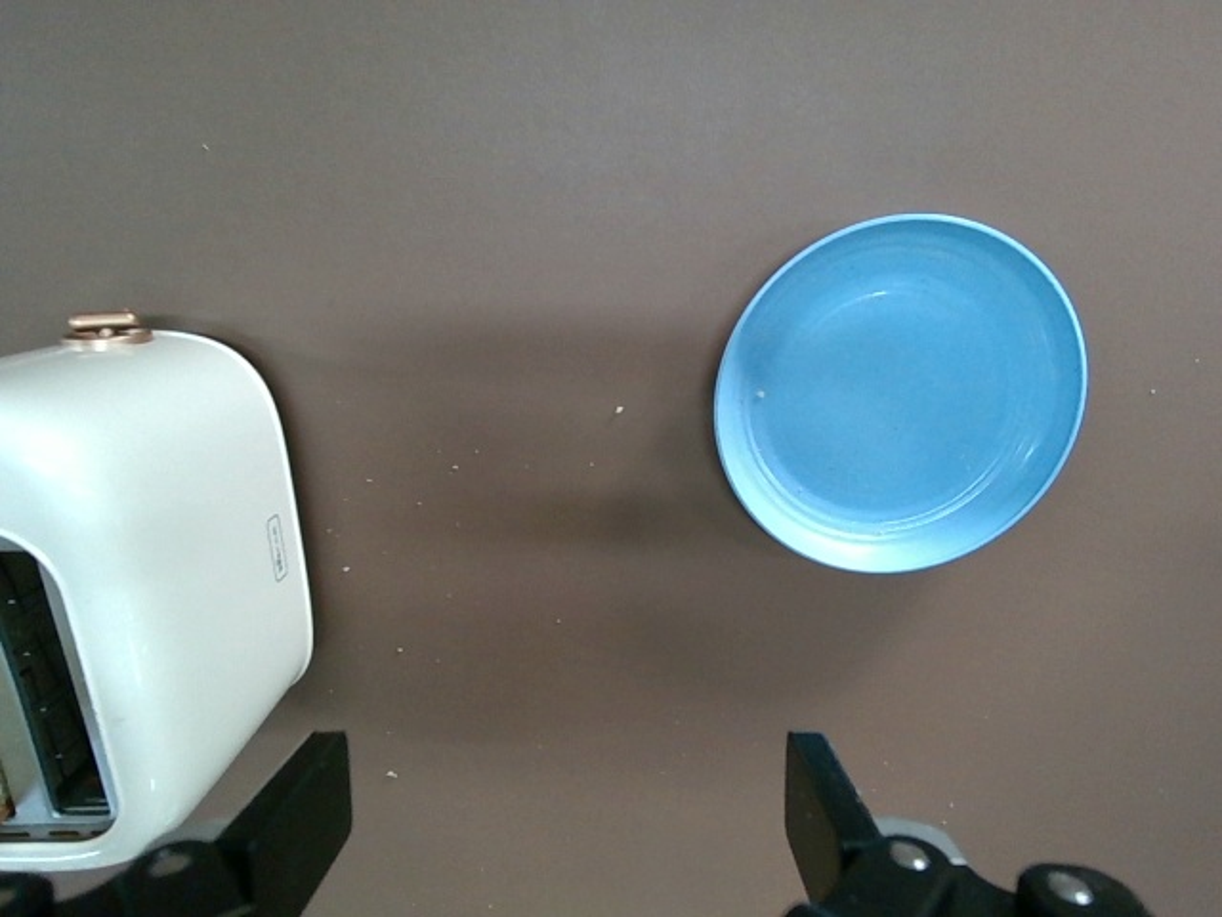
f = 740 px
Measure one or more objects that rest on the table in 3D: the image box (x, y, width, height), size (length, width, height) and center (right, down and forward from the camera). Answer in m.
- blue plate: [714, 214, 372, 359], [0.192, 0.191, 0.024], [0.156, -0.032, 0.410] m

